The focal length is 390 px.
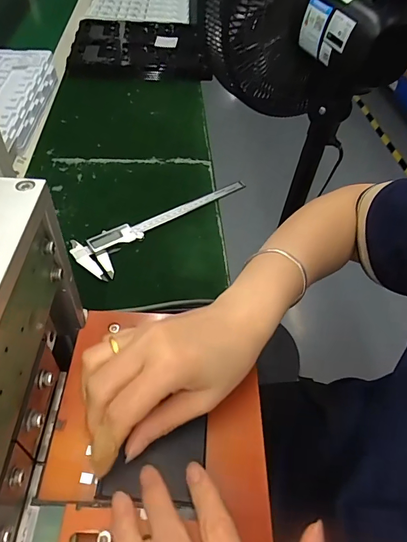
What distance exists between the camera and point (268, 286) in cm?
29.7

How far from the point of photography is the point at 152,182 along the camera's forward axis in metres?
0.618

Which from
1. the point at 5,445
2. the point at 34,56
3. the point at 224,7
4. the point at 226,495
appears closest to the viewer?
the point at 5,445

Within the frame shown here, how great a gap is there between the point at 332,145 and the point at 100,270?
1.405 feet

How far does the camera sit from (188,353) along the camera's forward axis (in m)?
0.232

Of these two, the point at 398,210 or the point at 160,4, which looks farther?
the point at 160,4

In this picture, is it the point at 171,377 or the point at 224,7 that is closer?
the point at 171,377

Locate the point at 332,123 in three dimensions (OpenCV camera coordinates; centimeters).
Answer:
(20.7, -23.7, 61.4)

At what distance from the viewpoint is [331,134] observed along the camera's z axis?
644mm

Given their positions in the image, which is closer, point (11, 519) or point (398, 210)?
point (11, 519)

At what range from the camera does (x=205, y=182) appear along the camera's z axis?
2.045ft

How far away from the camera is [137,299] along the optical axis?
449mm

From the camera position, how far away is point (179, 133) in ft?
2.527

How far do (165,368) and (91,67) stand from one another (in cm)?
78.8

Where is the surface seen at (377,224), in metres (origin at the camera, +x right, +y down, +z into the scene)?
(0.156, -0.042, 0.347)

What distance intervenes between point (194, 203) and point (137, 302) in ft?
0.649

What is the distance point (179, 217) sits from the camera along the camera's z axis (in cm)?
55.7

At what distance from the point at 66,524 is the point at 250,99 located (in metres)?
0.637

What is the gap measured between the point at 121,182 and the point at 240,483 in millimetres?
478

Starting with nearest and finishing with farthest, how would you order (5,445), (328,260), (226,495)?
(5,445)
(226,495)
(328,260)

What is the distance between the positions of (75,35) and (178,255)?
2.350ft

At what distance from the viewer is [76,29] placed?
935mm

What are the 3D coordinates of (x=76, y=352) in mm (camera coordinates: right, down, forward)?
(-97, 62, 300)
